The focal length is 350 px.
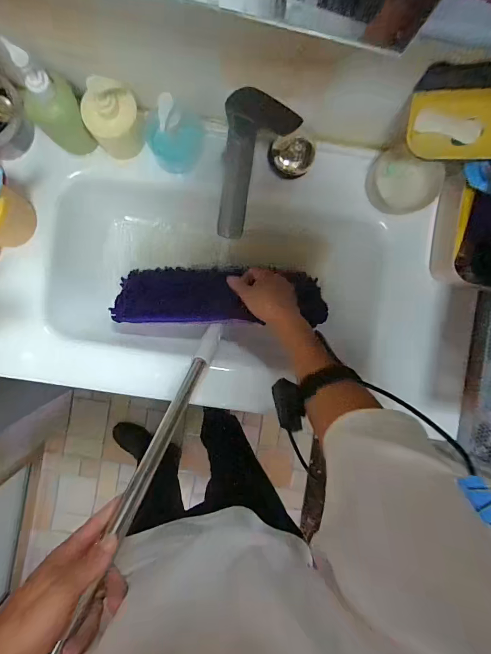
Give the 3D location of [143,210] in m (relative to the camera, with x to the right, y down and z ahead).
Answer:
(-0.203, -0.230, 0.676)

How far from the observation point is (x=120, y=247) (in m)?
0.666

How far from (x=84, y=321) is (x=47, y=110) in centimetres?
32.6

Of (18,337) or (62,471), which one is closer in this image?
(18,337)

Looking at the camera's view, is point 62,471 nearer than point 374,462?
No

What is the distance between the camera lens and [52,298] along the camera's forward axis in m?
0.591

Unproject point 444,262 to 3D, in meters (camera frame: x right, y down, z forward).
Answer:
(0.314, -0.105, 0.598)

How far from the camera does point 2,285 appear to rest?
1.830ft

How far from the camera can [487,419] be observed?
0.462 m

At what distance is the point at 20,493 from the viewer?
1.268 meters

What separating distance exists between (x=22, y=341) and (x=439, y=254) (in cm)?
71.3

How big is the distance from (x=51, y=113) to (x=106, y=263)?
0.258 m

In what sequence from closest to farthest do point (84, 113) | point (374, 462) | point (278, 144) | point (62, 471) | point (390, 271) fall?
point (374, 462), point (84, 113), point (278, 144), point (390, 271), point (62, 471)

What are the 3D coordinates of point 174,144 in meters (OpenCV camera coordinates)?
(-0.124, -0.313, 0.591)

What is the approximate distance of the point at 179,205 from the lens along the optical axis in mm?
689

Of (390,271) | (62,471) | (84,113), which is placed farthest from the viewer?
(62,471)

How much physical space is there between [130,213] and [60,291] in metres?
0.202

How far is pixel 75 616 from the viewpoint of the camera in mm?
289

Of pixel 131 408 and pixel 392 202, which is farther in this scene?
pixel 131 408

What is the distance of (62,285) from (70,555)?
0.438 metres

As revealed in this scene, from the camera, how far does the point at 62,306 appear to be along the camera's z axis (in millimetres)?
601

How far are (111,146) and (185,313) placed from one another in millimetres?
294

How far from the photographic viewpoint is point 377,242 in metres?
0.622
